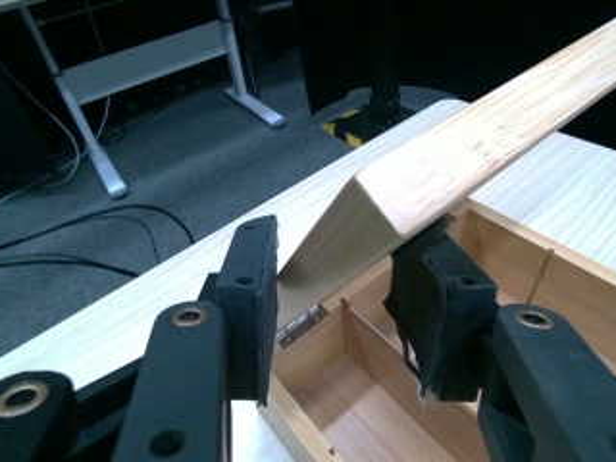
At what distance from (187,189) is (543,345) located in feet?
5.693

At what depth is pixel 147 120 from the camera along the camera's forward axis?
87.50 inches

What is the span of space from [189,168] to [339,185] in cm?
144.6

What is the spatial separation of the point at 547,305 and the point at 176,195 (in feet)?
5.087

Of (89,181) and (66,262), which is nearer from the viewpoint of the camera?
(66,262)

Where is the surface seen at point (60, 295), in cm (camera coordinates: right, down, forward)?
(-79.9, 20.9, 132.9)

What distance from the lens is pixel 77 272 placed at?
139.6cm

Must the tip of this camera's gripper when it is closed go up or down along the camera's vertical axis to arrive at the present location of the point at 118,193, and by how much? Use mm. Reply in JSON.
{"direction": "up", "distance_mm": 159}

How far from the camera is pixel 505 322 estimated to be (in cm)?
7.1

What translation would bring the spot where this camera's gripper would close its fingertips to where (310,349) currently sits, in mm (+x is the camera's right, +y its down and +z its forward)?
(-6, 77, 184)

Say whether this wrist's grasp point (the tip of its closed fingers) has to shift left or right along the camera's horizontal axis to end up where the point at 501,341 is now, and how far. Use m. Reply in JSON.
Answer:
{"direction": "right", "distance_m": 0.025}

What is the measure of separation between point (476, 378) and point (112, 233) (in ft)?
5.410

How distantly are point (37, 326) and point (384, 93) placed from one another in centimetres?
150.1

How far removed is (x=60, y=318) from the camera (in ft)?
4.127

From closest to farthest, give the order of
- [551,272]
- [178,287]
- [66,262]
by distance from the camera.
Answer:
[551,272] → [178,287] → [66,262]

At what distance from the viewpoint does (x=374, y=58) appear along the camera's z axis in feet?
5.437

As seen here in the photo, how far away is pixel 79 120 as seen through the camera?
1755 millimetres

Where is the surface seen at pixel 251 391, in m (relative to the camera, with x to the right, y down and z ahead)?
(-0.011, 0.032, 0.082)

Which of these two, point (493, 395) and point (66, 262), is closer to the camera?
point (493, 395)

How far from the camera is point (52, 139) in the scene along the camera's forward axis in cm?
193.3

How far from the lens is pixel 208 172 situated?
178.7cm

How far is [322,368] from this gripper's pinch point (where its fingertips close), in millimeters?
233

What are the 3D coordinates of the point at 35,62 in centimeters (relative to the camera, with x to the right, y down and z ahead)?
(-114.3, -70.7, 171.9)

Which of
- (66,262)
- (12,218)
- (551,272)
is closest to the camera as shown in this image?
(551,272)

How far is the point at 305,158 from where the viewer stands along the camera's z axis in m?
1.791

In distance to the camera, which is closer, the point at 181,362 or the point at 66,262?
the point at 181,362

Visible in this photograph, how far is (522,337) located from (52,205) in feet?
6.501
